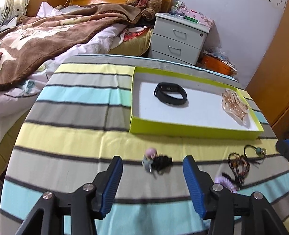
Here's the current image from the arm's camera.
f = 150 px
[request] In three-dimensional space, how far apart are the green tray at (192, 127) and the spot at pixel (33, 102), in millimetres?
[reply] The green tray at (192, 127) and the spot at pixel (33, 102) are 460 mm apart.
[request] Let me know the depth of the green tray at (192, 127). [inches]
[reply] From the viewpoint of this photo, the green tray at (192, 127) is 8.0 in away.
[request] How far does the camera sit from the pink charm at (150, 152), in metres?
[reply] The pink charm at (150, 152) has a depth from the camera of 0.186 m.
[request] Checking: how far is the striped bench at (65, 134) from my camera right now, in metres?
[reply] The depth of the striped bench at (65, 134) is 0.192 m.
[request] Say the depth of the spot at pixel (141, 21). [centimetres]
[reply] The distance between the lens and the spot at pixel (141, 21) is 98.3 cm.
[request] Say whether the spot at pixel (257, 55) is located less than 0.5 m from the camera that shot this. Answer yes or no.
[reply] No.
